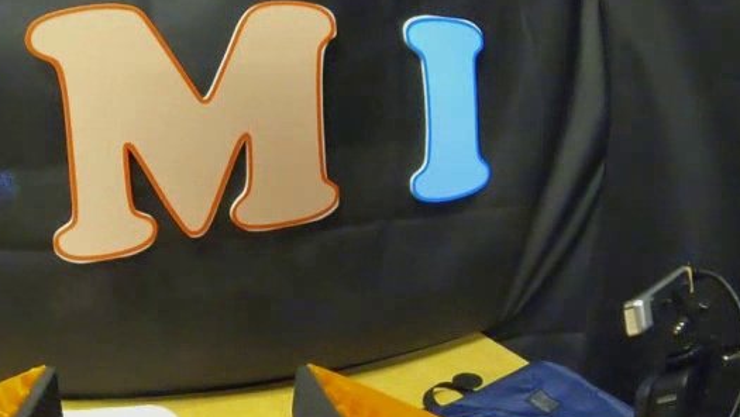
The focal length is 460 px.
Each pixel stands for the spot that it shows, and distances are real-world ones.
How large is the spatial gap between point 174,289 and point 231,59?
0.966 ft

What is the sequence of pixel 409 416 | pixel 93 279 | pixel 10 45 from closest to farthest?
pixel 409 416 → pixel 10 45 → pixel 93 279

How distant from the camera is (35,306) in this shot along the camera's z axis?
0.388 meters

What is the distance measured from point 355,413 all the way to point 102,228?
383 mm

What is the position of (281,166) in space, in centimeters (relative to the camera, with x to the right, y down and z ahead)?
(-9.6, -5.1, 47.9)

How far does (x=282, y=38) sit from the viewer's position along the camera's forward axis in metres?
0.439

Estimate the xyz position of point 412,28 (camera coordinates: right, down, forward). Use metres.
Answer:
(0.069, -0.246, 0.530)

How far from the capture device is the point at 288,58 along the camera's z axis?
44.8 centimetres

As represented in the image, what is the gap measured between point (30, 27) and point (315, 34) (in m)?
0.298

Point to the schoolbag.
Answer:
[533,406]

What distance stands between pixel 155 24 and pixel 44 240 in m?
0.282

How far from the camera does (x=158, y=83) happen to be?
14.98 inches

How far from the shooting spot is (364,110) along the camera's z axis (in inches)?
20.56

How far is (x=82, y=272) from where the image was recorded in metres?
0.404

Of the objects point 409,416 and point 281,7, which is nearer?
point 409,416

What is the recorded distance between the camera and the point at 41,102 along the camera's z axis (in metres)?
0.327

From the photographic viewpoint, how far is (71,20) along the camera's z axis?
0.318 meters
